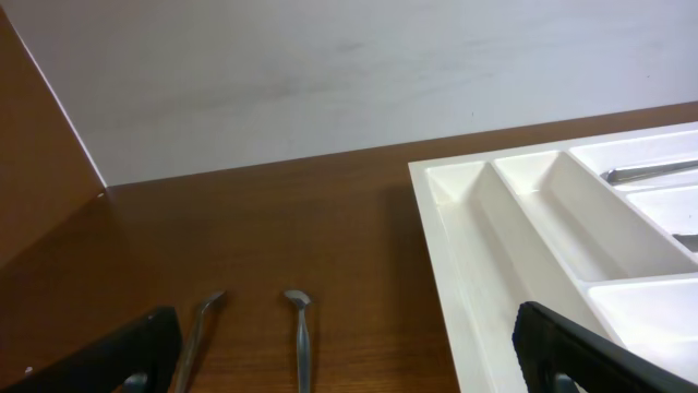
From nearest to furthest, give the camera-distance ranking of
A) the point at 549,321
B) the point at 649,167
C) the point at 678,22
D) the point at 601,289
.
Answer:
the point at 549,321 < the point at 601,289 < the point at 649,167 < the point at 678,22

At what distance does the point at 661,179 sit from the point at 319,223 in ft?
1.291

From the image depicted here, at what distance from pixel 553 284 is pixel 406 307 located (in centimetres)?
11.6

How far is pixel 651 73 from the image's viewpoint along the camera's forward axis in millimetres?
535

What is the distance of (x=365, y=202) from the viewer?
18.23 inches

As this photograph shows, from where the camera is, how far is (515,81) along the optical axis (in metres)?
0.550

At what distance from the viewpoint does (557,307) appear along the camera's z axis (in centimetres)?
25.3

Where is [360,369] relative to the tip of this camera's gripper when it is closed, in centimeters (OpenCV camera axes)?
(0.9, 9.4, 16.7)

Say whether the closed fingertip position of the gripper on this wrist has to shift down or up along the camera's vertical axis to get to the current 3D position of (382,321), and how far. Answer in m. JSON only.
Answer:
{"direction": "down", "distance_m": 0.070}

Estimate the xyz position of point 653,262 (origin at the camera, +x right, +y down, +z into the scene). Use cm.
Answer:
(23.0, 4.9, 26.5)

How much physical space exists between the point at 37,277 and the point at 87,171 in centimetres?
26.0

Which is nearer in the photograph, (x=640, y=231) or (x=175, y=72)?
(x=640, y=231)

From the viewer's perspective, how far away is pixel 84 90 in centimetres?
59.3

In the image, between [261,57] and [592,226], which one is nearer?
[592,226]

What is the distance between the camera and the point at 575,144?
400mm

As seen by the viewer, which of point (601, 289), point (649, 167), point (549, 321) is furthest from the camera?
point (649, 167)

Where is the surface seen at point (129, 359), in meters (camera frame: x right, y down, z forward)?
(-0.047, 0.034, 0.074)

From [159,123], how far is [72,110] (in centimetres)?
15.4

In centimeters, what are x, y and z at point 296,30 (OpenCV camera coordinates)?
(-8.2, -25.2, 53.1)

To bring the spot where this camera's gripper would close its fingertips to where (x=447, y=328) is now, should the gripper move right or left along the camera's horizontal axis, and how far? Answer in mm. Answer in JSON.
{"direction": "right", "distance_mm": 63}

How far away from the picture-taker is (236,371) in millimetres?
279

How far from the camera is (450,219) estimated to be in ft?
1.308

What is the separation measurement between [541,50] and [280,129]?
1.398 ft

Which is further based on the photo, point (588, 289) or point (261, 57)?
point (261, 57)

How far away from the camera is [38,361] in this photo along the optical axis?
0.323m

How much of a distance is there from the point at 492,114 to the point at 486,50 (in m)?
0.099

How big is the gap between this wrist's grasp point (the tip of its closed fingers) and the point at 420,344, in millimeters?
201
